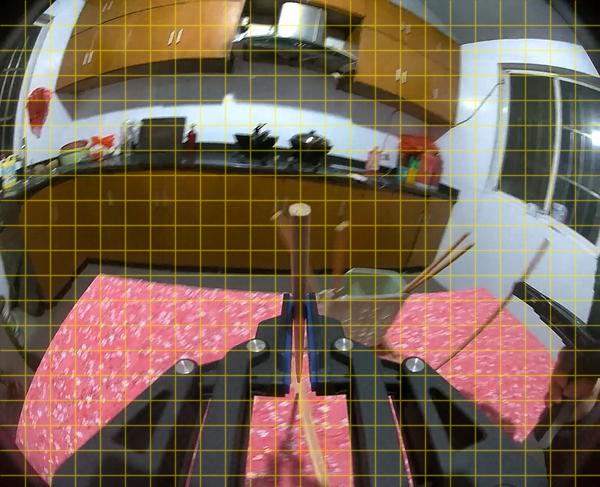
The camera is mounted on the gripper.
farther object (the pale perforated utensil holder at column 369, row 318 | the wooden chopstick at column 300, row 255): pale perforated utensil holder
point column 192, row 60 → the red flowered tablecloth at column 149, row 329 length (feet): 5.5
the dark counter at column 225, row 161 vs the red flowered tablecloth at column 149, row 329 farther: dark counter
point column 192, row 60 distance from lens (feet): 3.5
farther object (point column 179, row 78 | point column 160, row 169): point column 179, row 78
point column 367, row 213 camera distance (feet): 5.3
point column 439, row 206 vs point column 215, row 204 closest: point column 215, row 204
